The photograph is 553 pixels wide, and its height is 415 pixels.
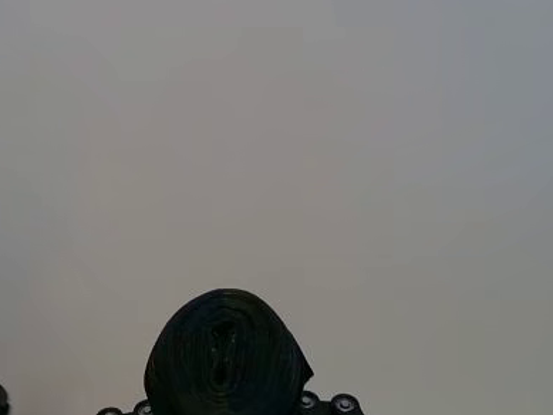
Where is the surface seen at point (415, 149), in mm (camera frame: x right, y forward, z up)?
(92, 385, 39)

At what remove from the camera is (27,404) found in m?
0.465

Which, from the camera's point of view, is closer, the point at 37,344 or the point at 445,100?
the point at 445,100

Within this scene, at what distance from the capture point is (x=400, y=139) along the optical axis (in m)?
0.384

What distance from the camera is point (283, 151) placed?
1.289 feet

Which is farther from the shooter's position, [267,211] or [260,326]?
[267,211]

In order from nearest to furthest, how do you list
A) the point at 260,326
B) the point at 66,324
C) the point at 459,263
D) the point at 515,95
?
the point at 260,326
the point at 515,95
the point at 459,263
the point at 66,324

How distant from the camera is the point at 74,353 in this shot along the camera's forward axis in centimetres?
44.8

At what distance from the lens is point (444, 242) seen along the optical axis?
1.308 ft

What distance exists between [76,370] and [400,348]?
258 mm

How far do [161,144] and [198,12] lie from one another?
96 millimetres

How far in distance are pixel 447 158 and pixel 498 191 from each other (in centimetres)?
3.9

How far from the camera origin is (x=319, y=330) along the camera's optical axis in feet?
1.392

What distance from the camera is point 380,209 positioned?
397mm

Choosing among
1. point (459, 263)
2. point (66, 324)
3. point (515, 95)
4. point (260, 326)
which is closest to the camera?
point (260, 326)

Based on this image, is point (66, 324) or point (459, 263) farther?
point (66, 324)

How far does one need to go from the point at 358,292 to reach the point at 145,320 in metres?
0.165

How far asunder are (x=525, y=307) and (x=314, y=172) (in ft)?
0.556

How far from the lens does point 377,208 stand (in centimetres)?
39.7

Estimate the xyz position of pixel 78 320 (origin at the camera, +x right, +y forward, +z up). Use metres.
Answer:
(-0.160, 0.440, -0.092)

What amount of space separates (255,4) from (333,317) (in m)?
0.228

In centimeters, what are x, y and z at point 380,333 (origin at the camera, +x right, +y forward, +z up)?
(7.4, 42.0, -9.1)

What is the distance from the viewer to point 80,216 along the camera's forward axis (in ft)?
1.370
